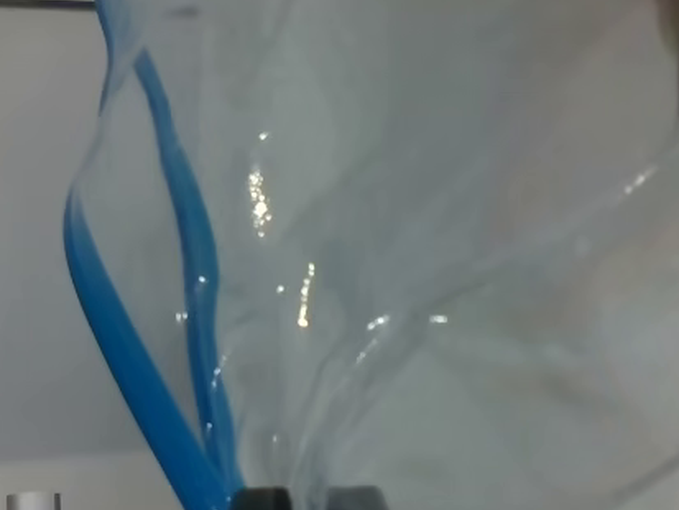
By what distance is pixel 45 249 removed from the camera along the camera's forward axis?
0.771 metres

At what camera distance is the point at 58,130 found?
72.3cm

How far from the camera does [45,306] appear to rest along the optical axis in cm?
80.1

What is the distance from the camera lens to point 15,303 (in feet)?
2.604

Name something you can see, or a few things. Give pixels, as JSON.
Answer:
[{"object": "blue strip", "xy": [147, 384]}]

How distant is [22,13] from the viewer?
2.235ft
